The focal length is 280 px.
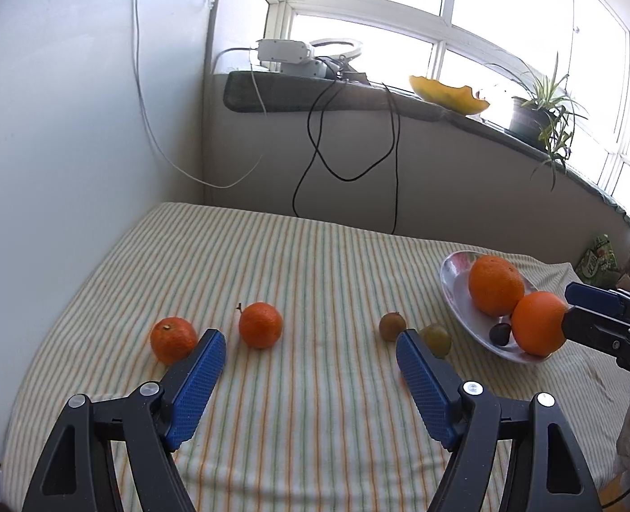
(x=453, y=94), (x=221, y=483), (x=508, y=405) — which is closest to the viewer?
(x=508, y=405)

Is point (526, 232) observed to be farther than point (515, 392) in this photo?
Yes

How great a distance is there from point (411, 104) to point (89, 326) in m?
0.587

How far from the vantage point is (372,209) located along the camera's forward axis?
578mm

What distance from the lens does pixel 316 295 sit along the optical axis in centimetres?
27.2

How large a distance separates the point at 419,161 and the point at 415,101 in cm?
12.5

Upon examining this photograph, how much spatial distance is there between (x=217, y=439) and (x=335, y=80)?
21.33 inches

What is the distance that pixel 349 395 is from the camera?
0.623ft

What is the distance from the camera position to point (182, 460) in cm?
12.6

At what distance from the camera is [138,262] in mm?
265

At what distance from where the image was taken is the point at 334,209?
0.579 metres

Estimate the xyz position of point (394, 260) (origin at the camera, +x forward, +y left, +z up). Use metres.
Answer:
(0.340, -0.100, -0.005)

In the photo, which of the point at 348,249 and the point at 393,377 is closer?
the point at 393,377

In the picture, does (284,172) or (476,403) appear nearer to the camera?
(476,403)

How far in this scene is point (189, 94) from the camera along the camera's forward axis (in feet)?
1.281

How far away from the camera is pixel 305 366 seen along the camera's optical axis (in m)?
0.210

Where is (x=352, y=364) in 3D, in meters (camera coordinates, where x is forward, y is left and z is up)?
(0.215, -0.031, -0.090)

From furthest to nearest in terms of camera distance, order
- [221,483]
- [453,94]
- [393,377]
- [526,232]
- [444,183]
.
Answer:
[526,232], [444,183], [453,94], [393,377], [221,483]

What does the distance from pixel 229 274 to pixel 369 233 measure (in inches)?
7.96

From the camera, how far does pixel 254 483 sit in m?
0.123

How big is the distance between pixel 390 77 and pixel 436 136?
82.5cm

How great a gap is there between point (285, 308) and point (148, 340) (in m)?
0.131

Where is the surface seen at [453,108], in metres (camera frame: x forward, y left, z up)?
(0.453, -0.283, 0.303)
